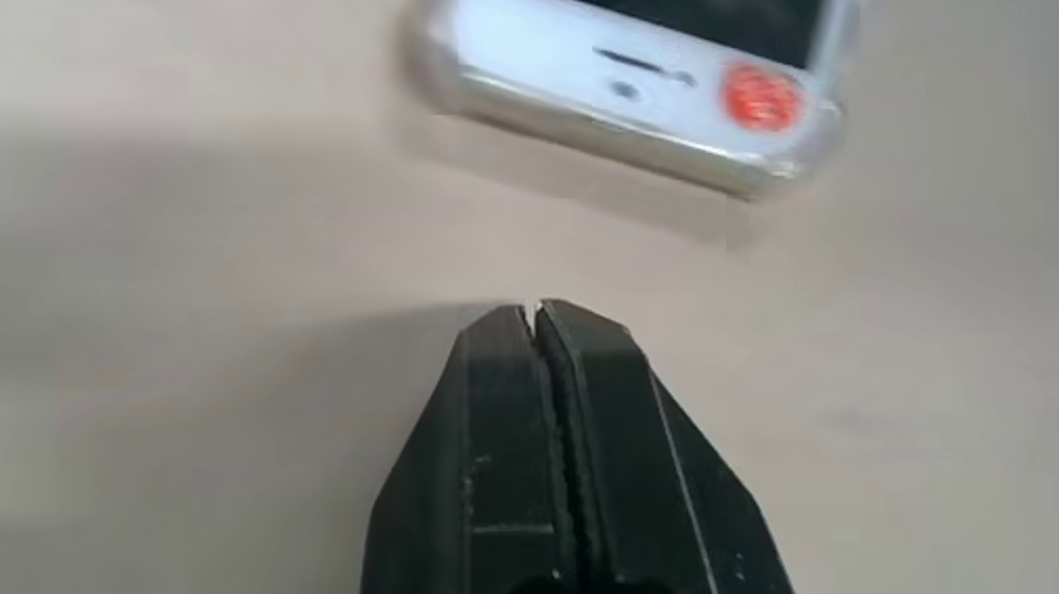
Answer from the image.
Width across the small orange sticker at x=762, y=99, please. In cm, please. Answer in a sentence.
Width-wise, the small orange sticker at x=762, y=99 comes in at 1.1 cm.
Give me the direct distance from the small orange sticker at x=762, y=99 to the white smartphone at x=641, y=5. In cm, please. Answer in a sentence.
The distance from the small orange sticker at x=762, y=99 to the white smartphone at x=641, y=5 is 2.2 cm.
Depth of the small orange sticker at x=762, y=99 from the viewer? In cm, please. Answer in a sentence.
The small orange sticker at x=762, y=99 lies at roughly 11.4 cm from the camera.
Where along the depth axis is the white smartphone at x=641, y=5, counting from the camera? In cm, please. Use a full sentence.
The distance from the camera to the white smartphone at x=641, y=5 comes out to 11.7 cm.
